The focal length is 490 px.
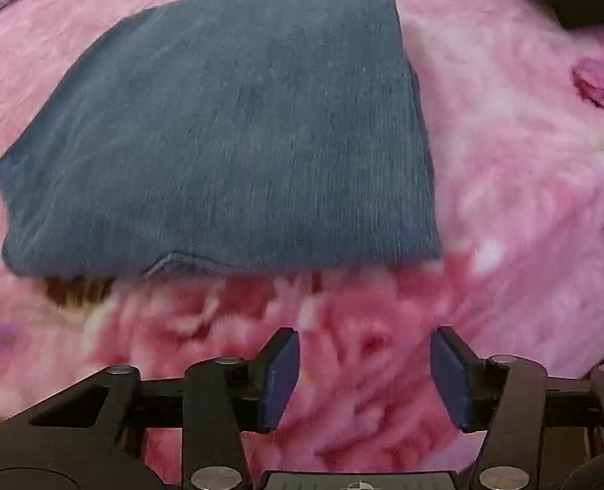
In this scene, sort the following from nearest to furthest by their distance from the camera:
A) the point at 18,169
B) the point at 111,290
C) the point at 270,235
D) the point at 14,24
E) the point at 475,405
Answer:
the point at 475,405
the point at 270,235
the point at 111,290
the point at 18,169
the point at 14,24

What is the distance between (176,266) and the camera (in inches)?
9.29

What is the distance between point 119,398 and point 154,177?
0.605ft

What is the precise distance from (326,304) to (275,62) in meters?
0.140

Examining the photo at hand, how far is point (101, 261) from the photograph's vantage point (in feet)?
0.803

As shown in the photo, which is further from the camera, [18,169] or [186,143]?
[18,169]

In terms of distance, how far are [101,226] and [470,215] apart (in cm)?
19.5

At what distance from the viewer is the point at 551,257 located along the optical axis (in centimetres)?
26.0

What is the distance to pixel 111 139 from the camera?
27.9 centimetres

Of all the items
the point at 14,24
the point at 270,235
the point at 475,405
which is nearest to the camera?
the point at 475,405

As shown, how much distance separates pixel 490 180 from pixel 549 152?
4.6 cm

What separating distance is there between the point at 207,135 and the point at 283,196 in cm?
6.3

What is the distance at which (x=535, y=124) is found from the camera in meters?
0.269

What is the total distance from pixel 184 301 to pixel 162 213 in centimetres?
4.6

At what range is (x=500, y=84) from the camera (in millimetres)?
295

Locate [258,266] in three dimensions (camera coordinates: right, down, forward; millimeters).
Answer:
(-20, 10, 227)

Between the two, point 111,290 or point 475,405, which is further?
point 111,290

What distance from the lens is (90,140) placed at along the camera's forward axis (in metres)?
0.286

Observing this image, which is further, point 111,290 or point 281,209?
point 111,290

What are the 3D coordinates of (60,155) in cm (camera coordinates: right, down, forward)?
(-16.2, -5.7, 29.3)

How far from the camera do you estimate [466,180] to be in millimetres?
255

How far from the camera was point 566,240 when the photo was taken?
259 mm

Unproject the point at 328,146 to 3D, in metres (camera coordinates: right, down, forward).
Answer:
(0.012, -0.047, 0.230)
